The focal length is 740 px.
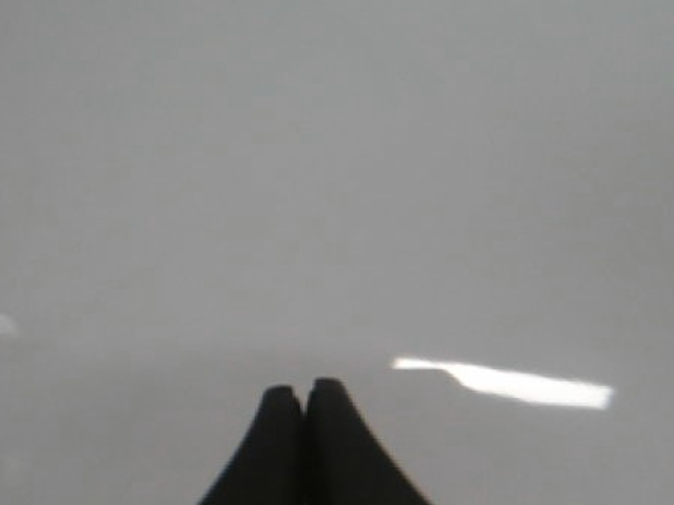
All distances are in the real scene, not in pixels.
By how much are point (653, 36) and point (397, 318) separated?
11.3 centimetres

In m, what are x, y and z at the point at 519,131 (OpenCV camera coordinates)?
(0.054, -0.036, 0.222)

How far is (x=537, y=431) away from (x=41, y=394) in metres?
0.15

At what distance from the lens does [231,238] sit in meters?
0.23

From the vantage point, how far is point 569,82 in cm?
22.3

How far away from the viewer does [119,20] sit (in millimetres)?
242

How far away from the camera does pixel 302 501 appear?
3.65 inches

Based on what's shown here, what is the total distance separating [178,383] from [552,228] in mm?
119

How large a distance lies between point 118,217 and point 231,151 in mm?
41

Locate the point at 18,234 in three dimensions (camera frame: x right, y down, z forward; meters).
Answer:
(-0.102, -0.006, 0.233)

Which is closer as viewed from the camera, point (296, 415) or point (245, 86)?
point (296, 415)

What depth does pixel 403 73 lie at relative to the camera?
0.23 meters

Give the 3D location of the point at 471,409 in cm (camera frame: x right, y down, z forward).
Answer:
(3.8, 4.5, 21.3)

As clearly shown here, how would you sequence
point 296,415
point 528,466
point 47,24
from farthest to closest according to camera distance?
point 47,24 > point 528,466 > point 296,415

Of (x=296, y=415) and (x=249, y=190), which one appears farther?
(x=249, y=190)

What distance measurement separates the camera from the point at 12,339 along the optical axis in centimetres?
22.7

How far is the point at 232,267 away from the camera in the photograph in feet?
0.74

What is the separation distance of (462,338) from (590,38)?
0.321 feet

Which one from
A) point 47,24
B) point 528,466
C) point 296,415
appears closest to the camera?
point 296,415

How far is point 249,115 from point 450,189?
67mm

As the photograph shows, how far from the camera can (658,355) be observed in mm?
209

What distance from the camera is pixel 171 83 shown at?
0.779 ft
